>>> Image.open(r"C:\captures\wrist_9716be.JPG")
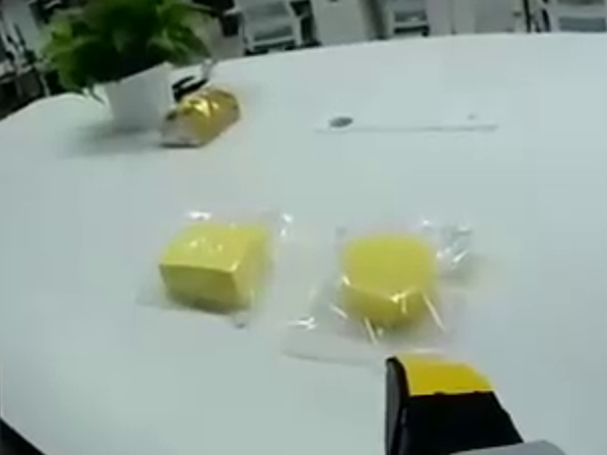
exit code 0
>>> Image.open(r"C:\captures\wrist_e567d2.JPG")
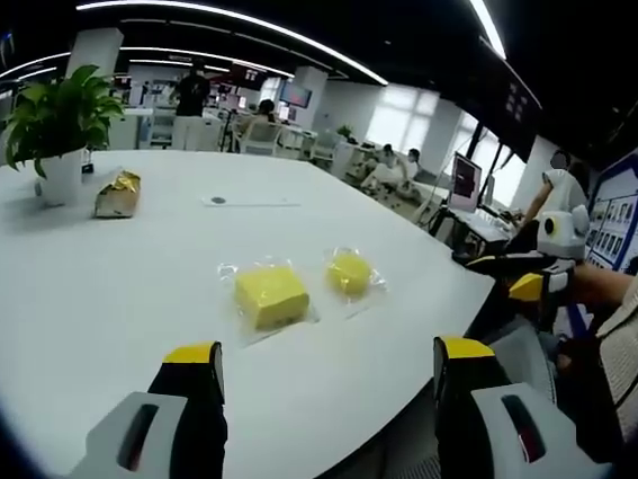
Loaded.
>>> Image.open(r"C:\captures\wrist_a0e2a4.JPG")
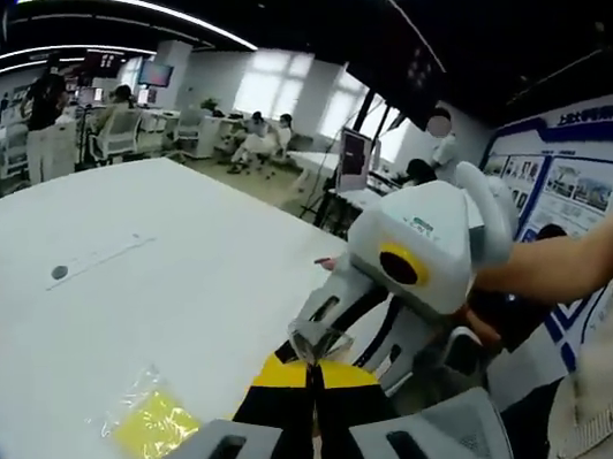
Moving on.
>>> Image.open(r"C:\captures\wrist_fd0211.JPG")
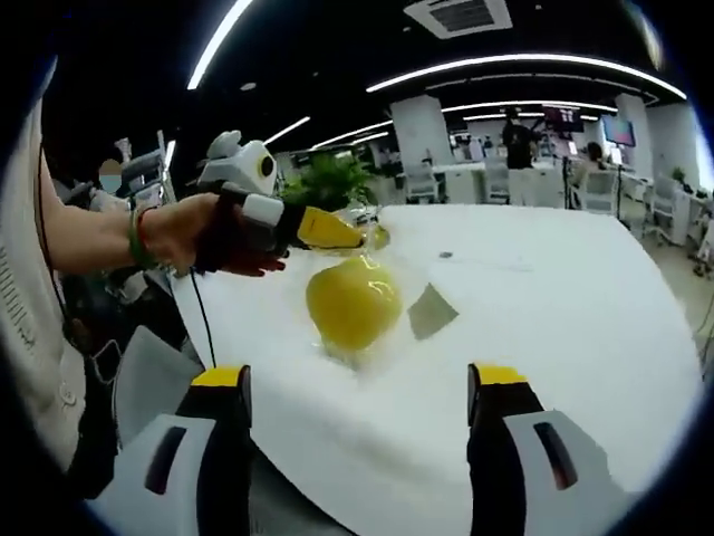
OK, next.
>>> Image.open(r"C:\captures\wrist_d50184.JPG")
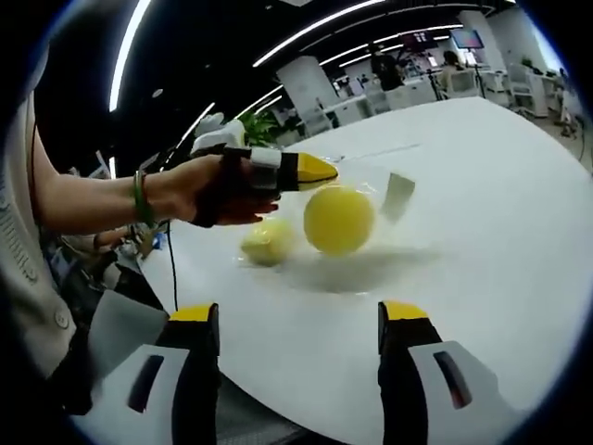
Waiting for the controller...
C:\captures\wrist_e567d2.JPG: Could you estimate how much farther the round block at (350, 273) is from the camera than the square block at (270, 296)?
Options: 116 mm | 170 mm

116 mm

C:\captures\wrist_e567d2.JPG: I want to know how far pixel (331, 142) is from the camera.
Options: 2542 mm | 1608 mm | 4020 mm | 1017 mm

4020 mm

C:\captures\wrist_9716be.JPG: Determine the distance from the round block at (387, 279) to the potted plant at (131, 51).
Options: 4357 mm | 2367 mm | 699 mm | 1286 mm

699 mm

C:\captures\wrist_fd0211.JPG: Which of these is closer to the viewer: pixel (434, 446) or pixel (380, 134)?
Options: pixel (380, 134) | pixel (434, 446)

pixel (434, 446)

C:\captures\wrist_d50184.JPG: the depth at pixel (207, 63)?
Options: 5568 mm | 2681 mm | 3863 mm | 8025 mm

2681 mm

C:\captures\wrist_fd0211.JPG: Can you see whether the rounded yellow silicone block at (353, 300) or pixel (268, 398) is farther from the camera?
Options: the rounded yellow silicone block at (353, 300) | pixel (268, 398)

pixel (268, 398)

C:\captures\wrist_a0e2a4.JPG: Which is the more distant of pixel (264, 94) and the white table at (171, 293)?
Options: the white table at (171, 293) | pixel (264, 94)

pixel (264, 94)

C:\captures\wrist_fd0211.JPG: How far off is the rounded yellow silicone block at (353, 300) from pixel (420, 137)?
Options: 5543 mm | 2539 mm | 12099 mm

5543 mm

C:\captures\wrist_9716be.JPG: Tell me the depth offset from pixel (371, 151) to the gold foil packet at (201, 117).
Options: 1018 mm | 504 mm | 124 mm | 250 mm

124 mm

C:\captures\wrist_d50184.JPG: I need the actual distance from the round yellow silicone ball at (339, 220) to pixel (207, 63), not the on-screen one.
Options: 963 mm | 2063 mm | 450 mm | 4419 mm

4419 mm

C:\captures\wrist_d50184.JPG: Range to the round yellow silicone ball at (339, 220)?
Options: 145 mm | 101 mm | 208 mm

208 mm

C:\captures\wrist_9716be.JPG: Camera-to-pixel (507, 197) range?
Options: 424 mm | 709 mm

424 mm

